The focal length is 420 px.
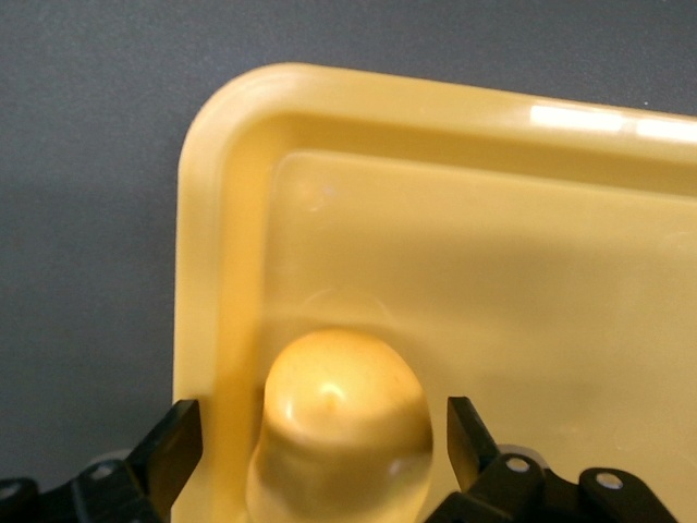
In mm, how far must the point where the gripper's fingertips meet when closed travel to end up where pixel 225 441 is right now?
40

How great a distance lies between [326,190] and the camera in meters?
0.161

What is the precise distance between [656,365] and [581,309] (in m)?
0.045

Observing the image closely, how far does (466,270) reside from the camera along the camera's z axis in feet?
0.560

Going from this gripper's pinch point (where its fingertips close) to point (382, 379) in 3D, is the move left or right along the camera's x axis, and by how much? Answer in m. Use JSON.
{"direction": "right", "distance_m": 0.021}

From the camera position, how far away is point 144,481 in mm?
113

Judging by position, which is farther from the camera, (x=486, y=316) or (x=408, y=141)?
(x=486, y=316)

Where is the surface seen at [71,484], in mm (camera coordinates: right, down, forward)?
(-68, 53, 101)

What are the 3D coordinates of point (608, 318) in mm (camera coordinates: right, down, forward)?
(109, 22, 178)

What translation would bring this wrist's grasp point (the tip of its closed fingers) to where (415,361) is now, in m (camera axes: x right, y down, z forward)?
(0.037, -0.022, 0.015)

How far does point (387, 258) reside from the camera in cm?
16.8

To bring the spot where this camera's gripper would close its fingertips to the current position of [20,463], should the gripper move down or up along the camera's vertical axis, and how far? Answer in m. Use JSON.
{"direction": "down", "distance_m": 0.027}

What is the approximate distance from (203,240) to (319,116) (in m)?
0.057

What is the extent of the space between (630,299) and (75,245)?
0.750 feet

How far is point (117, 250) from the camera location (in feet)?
0.552

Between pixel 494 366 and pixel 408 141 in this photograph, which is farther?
pixel 494 366

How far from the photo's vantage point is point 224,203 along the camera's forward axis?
0.140 m

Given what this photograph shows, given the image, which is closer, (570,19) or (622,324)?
(570,19)

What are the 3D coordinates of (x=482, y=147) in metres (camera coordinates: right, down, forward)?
(0.047, -0.042, 0.150)

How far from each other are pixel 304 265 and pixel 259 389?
0.056m

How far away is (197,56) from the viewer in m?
0.153

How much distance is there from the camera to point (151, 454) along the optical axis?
0.378ft

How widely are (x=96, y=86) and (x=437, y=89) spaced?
0.123 meters

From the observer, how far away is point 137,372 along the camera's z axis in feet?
0.593

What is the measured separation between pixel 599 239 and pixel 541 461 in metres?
0.104
